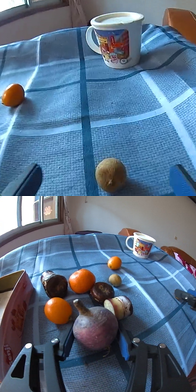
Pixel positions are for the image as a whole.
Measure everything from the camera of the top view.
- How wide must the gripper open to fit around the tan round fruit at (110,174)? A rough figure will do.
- roughly 0.03 m
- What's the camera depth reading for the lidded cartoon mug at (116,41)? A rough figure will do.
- roughly 0.25 m
